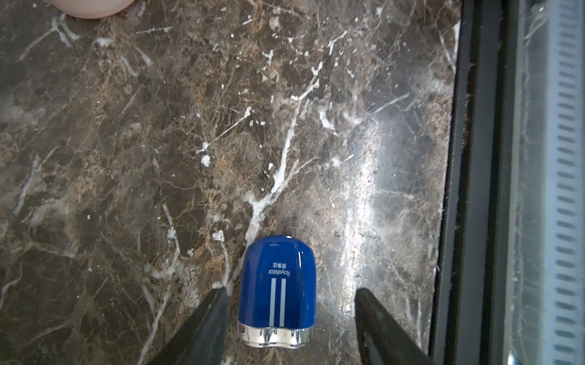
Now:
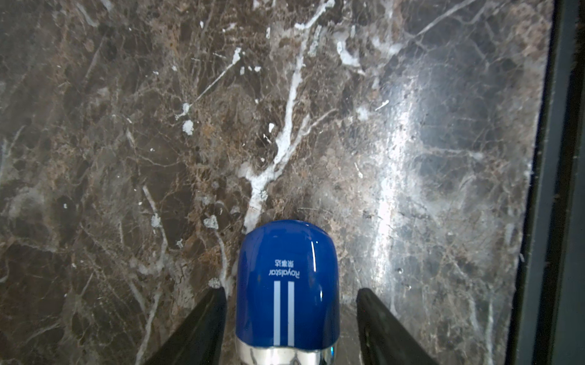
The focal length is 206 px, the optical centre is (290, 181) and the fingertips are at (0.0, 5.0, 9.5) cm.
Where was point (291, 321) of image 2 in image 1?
[282, 308]
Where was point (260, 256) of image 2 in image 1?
[262, 259]
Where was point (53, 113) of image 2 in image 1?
[88, 139]
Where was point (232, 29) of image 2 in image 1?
[246, 93]
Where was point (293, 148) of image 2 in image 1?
[286, 183]
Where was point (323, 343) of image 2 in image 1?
[304, 325]
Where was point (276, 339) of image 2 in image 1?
[271, 321]
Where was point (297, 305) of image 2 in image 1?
[287, 296]
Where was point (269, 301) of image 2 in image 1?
[267, 293]
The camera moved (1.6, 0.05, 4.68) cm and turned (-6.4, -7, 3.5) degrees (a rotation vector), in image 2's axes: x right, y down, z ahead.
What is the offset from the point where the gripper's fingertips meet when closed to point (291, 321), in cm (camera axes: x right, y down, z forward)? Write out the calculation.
Match in image 1: (282, 308)
Lens distortion: small
Without the rotation = (282, 308) rotated by (6.4, 7, -3.5) degrees = (314, 278)
Disparity in y = 278 − 321 = -43 px
Pixels from centre = 278 − 181 = 97 px
Depth = (focal length × move down − pixels from centre × move ahead) ÷ disparity = (206 × 0.05 − 97 × 4.68) ÷ (-43) = (10.3 − 453.96) ÷ (-43) = -443.66 ÷ (-43) = 10.3 cm
Right of the camera ≈ 0.0 cm
Down from the camera ≈ 6.6 cm
From the fingertips = (right, down, depth) − fingertips = (0.0, 6.6, 10.3) − (0.0, 5.0, 9.5) = (0.0, 1.6, 0.8) cm
Between the fingers? maybe
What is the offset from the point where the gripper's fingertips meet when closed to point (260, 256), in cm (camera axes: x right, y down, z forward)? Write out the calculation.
Match in image 1: (262, 259)
Lens distortion: small
Without the rotation = (262, 259) rotated by (6.4, 7, -3.5) degrees = (292, 234)
Disparity in x = 292 − 260 = 32 px
Pixels from centre = 292 − 290 = 2 px
Depth = (focal length × move right − pixels from centre × move ahead) ÷ disparity = (206 × 1.6 − 2 × 4.68) ÷ 32 = (329.6 − 9.36) ÷ 32 = 320.24 ÷ 32 = 10.0 cm
Right of the camera ≈ -1.5 cm
Down from the camera ≈ 3.4 cm
From the fingertips = (right, down, depth) − fingertips = (-1.5, 3.4, 10.0) − (0.0, 5.0, 9.5) = (-1.5, -1.6, 0.5) cm
Between the fingers? maybe
